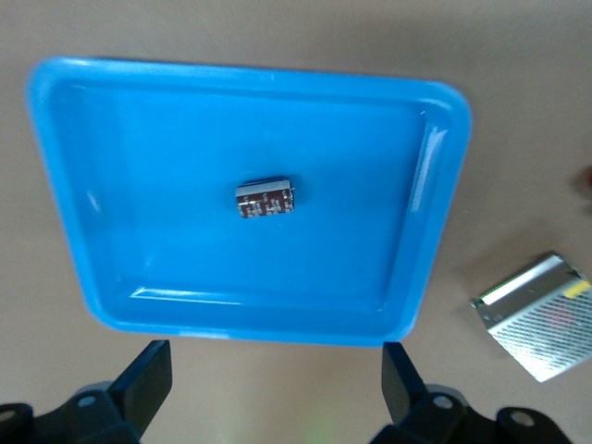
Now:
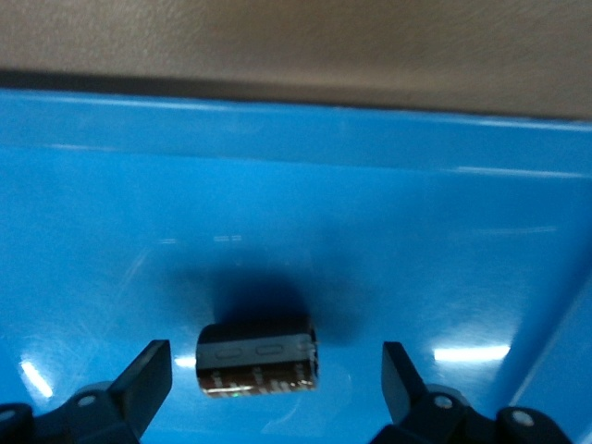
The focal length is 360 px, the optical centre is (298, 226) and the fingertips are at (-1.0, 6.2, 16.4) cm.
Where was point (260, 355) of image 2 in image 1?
[266, 188]
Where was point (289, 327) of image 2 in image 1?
[279, 179]
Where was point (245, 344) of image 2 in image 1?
[260, 185]
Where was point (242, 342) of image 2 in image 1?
[259, 184]
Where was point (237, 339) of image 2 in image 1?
[256, 184]
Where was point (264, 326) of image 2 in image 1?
[268, 180]
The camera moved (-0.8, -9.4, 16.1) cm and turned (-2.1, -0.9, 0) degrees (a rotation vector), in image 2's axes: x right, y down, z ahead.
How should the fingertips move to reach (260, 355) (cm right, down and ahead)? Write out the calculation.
Same point in image 1: (266, 188)
Lens distortion: small
Corrected for the turn = (266, 188) rotated by (2.1, 0.9, 0) degrees = (272, 175)
Parallax in y = 175 − 355 = -180 px
Pixels from centre = 175 − 226 = -51 px
Depth = (focal length × move down − pixels from centre × move ahead) / parallax = (360 × (-9.4) − (-51) × 16.1) / (-180) = (-3384 − (-821.1)) / (-180) = -2562.9 / (-180) = 14.2 cm
Right of the camera = (x − centre x) × depth / focal length = (260 − 298) × 14.2 / 360 = -1.5 cm
Down from the camera = (y − centre y) × depth / focal length = (355 − 226) × 14.2 / 360 = 5.1 cm
From the fingertips = (right, down, depth) − fingertips = (-1.5, 5.1, 14.2) − (-1.0, 6.2, 16.4) = (-0.5, -1.1, -2.2) cm
Between the fingers? maybe
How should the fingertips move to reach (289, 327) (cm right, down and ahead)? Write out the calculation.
Same point in image 1: (279, 179)
Lens distortion: small
Corrected for the turn = (279, 179) rotated by (2.1, 0.9, 0) degrees = (285, 166)
Parallax in y = 166 − 327 = -161 px
Pixels from centre = 166 − 226 = -60 px
Depth = (focal length × move down − pixels from centre × move ahead) / parallax = (360 × (-9.4) − (-60) × 16.1) / (-161) = (-3384 − (-966)) / (-161) = -2418 / (-161) = 15.0 cm
Right of the camera = (x − centre x) × depth / focal length = (289 − 298) × 15.0 / 360 = -0.4 cm
Down from the camera = (y − centre y) × depth / focal length = (327 − 226) × 15.0 / 360 = 4.2 cm
From the fingertips = (right, down, depth) − fingertips = (-0.4, 4.2, 15.0) − (-1.0, 6.2, 16.4) = (0.6, -2.0, -1.4) cm
Between the fingers? no
